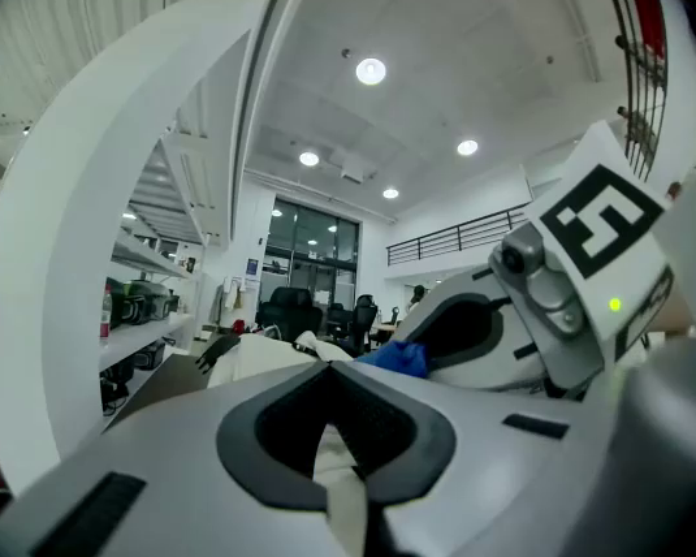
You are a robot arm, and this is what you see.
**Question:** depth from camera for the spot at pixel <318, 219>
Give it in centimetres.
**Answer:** 666.8 cm

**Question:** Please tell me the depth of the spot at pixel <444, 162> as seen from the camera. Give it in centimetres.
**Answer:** 520.2 cm

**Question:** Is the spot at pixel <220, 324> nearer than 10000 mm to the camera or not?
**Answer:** yep

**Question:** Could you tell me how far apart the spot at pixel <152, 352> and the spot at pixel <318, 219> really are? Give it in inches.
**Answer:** 246.6 in

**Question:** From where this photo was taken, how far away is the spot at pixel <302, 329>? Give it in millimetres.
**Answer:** 1475 mm

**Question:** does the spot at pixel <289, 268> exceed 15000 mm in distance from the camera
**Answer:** nope

